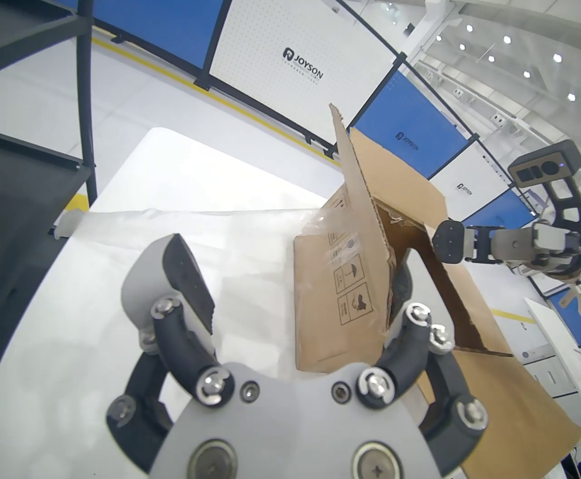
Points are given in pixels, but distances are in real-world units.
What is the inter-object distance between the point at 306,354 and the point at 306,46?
2383 mm

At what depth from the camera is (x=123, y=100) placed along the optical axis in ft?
4.364

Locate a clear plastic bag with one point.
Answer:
(182,227)

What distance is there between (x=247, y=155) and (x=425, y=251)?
1.612m

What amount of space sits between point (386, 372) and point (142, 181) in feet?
1.345

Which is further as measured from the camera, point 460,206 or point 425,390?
point 460,206

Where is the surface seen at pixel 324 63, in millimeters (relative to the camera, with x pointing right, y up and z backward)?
(260, 1611, -1912)

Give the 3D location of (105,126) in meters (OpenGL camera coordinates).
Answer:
(-1.068, 0.637, -1.144)

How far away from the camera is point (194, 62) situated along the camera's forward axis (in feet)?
6.015

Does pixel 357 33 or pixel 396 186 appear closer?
pixel 396 186

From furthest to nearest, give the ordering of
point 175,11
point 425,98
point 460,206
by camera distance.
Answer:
1. point 460,206
2. point 425,98
3. point 175,11

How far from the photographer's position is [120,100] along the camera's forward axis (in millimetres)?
1318

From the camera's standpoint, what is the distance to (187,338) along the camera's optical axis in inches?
2.77

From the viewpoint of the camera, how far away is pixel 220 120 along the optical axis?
1807 mm

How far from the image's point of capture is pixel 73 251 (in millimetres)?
235

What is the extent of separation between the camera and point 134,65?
1594mm

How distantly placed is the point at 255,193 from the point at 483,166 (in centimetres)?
366.2

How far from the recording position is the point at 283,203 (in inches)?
19.71
